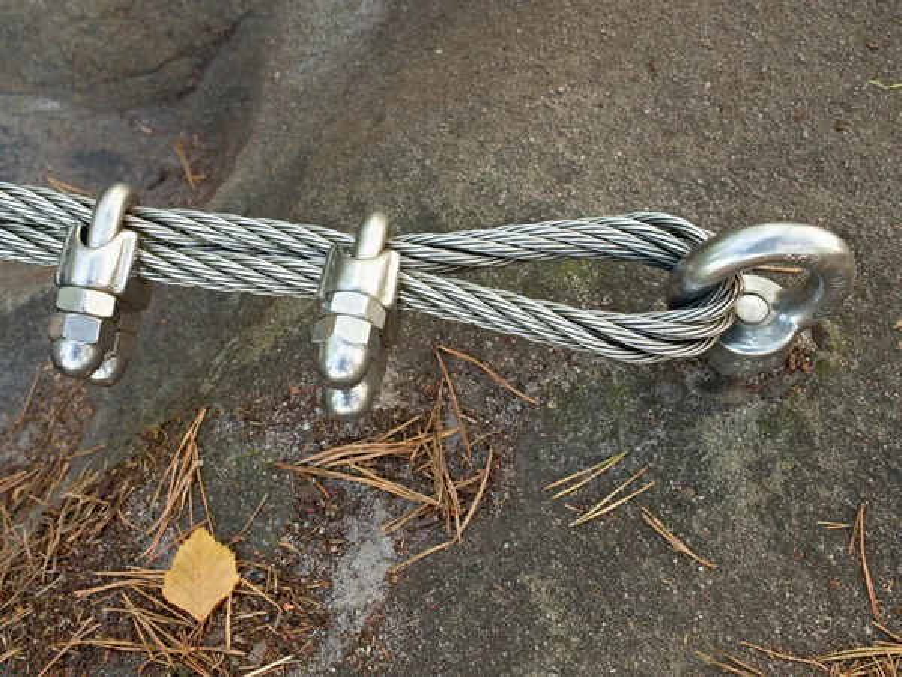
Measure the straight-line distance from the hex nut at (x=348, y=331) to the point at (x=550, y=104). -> 213 millimeters
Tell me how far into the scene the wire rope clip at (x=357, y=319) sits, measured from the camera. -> 370 millimeters
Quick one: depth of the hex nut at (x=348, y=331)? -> 369 millimeters
